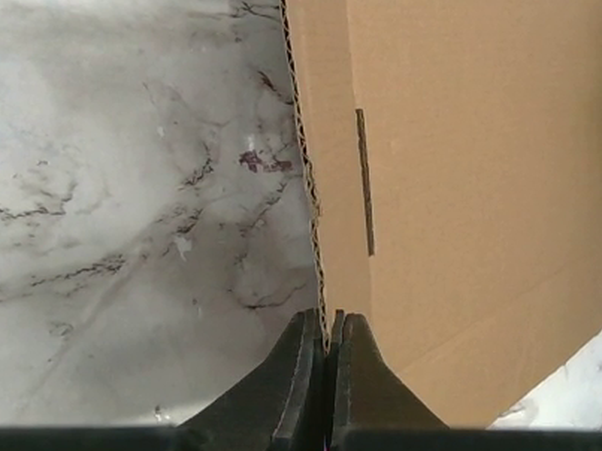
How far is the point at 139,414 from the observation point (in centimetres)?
22.4

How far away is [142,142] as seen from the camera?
0.740ft

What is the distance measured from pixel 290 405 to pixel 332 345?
0.044m

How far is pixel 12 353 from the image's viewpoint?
0.660 ft

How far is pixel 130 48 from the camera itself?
22.4 centimetres

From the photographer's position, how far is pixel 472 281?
288mm

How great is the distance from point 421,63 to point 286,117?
0.063m

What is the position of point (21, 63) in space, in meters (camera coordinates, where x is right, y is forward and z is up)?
(-0.092, 0.204, 0.053)

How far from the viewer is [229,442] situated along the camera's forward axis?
0.070 metres

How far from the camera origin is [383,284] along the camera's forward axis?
245 mm

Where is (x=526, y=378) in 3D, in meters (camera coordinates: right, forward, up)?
(0.134, 0.334, -0.091)

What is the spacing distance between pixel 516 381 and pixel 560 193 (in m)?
0.115

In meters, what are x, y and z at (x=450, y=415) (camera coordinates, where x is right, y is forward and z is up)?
(0.076, 0.286, -0.096)

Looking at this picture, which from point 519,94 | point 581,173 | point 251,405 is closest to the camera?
point 251,405

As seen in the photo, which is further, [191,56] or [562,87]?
[562,87]

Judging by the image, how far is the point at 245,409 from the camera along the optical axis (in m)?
0.085

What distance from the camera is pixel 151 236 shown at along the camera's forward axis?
0.745ft

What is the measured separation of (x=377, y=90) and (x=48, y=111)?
120 millimetres

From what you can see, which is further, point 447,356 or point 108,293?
point 447,356

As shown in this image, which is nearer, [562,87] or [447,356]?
[447,356]

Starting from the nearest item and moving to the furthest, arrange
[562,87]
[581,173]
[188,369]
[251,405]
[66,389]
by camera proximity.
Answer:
[251,405] < [66,389] < [188,369] < [562,87] < [581,173]

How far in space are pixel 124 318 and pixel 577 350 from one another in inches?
11.64

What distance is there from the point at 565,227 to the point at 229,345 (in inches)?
8.71
